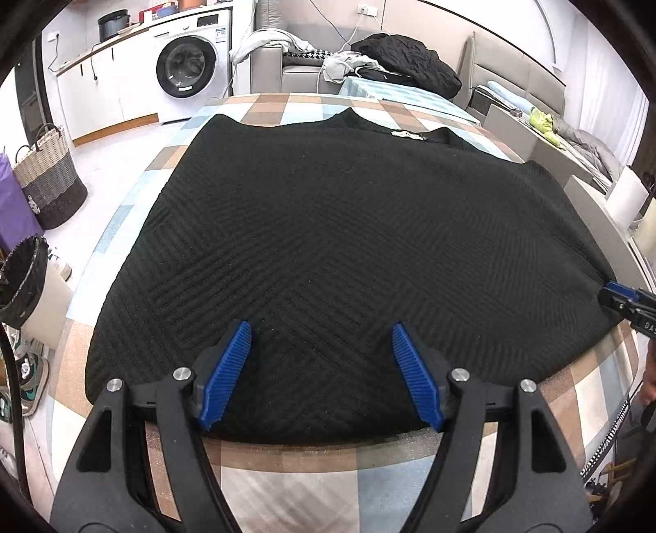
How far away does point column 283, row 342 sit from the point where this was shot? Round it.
The depth is 0.13 m.

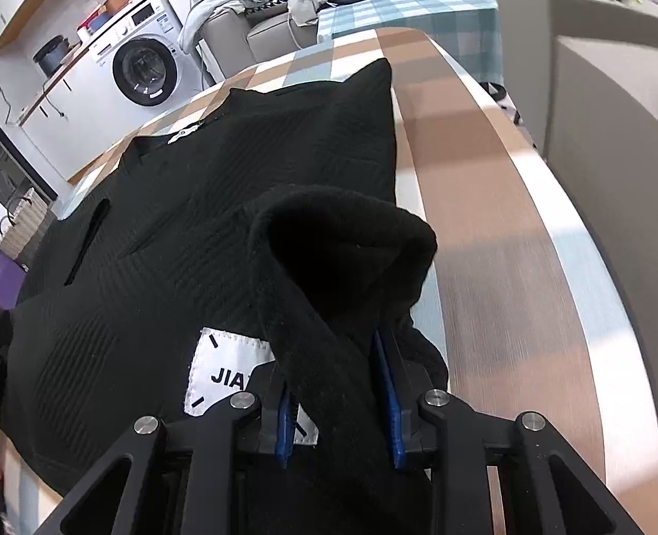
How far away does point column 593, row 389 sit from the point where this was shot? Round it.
The depth is 0.10 m.

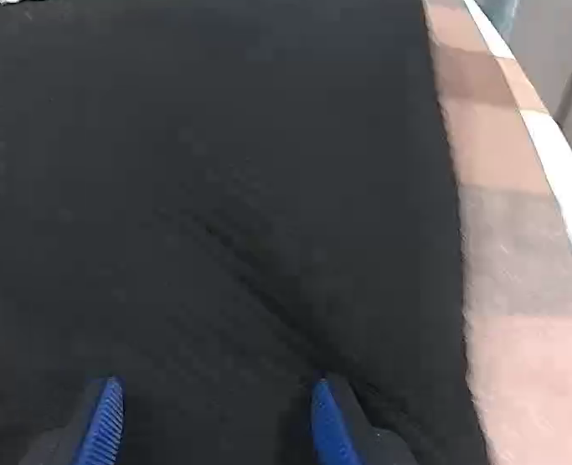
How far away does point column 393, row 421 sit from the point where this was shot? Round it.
The depth is 0.13 m.

